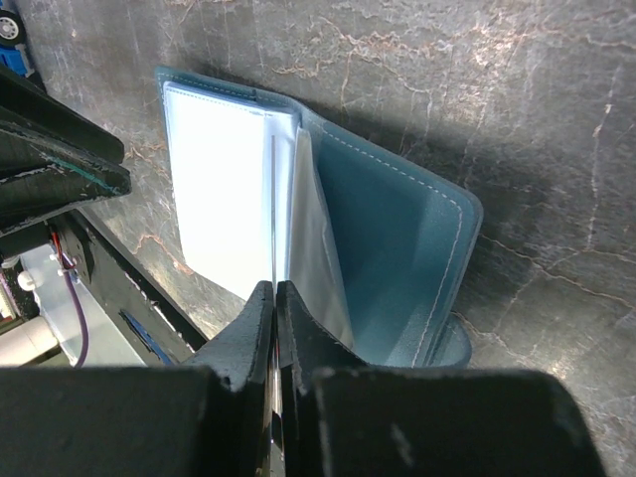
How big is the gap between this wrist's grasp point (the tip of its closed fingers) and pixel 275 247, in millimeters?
31

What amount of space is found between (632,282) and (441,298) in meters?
0.046

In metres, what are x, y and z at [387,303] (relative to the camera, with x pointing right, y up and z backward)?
(0.023, -0.022, -0.150)

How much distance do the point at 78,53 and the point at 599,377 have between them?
31.6 cm

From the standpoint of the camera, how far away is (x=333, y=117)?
0.148 m

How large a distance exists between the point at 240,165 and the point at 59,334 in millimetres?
882

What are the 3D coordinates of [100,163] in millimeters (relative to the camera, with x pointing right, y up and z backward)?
(-100, 34, -189)

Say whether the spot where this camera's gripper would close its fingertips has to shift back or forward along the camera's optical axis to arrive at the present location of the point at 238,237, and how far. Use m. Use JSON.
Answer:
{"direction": "forward", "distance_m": 0.041}

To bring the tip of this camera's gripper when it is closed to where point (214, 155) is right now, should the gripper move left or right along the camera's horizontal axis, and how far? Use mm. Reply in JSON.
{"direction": "left", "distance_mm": 29}

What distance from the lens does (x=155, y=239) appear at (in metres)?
0.298

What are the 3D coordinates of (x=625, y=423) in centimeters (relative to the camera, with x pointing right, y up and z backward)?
(8.3, -5.0, -12.3)

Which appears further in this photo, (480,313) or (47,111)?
(47,111)

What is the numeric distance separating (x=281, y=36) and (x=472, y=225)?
0.298 ft

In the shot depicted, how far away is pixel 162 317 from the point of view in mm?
350

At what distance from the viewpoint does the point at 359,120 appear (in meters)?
0.142

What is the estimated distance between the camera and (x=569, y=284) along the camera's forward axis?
0.118 meters

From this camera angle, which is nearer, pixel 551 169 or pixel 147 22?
pixel 551 169

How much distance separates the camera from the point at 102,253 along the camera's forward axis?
0.394 metres

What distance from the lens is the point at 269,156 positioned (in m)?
0.156

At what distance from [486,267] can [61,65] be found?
0.315 meters

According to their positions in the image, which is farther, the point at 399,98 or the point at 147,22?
the point at 147,22

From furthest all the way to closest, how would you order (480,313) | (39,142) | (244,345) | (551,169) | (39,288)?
(39,288), (39,142), (480,313), (551,169), (244,345)

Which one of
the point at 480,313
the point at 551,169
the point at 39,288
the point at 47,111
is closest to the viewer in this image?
the point at 551,169

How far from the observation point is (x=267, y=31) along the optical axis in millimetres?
153

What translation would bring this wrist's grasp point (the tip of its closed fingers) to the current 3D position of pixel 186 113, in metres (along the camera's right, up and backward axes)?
(-0.041, 0.070, -0.027)

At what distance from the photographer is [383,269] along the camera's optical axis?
14.5cm
